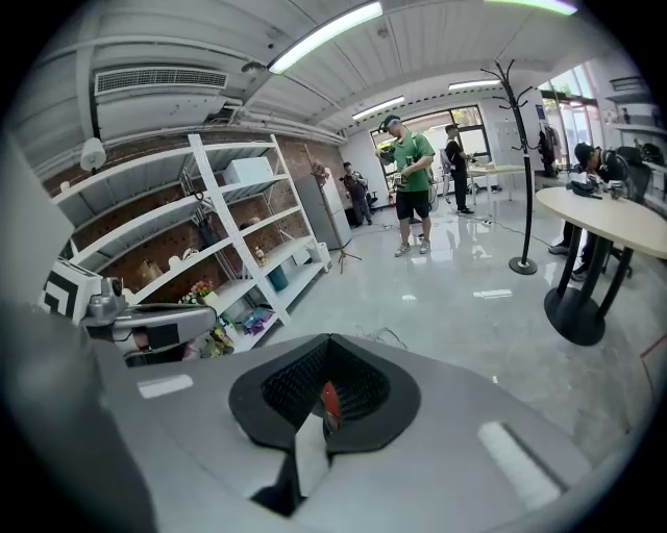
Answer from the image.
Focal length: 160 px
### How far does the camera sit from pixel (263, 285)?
approx. 1.31 meters

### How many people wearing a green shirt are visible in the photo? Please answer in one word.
One

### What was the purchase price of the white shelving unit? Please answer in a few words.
The photo cannot tell.

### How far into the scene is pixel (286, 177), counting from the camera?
approx. 1.63 meters

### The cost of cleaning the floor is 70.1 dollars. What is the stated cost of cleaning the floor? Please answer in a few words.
70.1 dollars

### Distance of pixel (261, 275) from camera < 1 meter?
no

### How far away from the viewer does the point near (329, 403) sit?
approx. 0.41 meters

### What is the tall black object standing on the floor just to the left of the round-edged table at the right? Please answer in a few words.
A coat rack.

